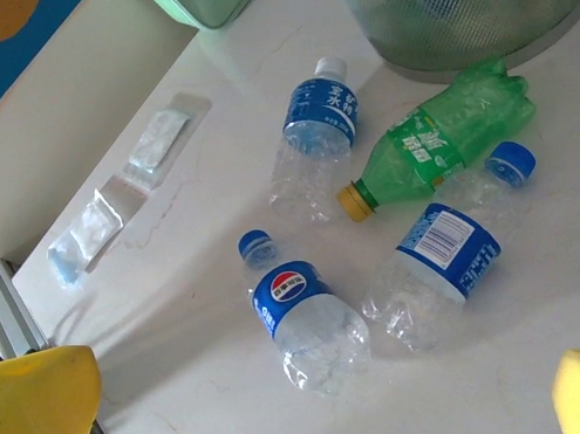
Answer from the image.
Turn the image a quarter turn counterclockwise. Which of the loose green bottle @ 439,137 or the Pepsi bottle @ 299,318 would then be further right?
the Pepsi bottle
Counting pixel columns from the left edge, does the Pepsi bottle @ 299,318 sit in a lower-numbered column than the loose green bottle @ 439,137?
yes
